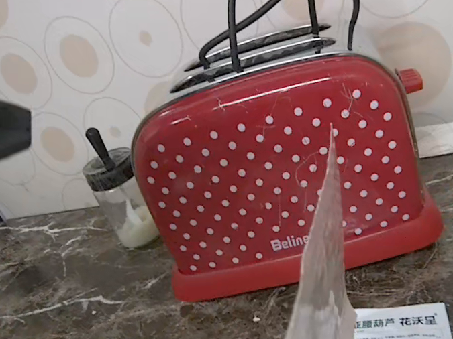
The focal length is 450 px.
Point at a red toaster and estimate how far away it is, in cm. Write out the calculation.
Location: (232, 147)
Endpoints: (133, 146), (416, 72)
Size in pixels = √((416 - 133)² + (146 - 72)²) = 293 px
Physical size ≈ 26.5 cm
Depth = focal length · physical size / size in pixels = 450 · 26.5 / 293 = 40.7 cm
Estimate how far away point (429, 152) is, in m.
0.612
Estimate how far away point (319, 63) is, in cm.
35.5
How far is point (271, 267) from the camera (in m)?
0.426
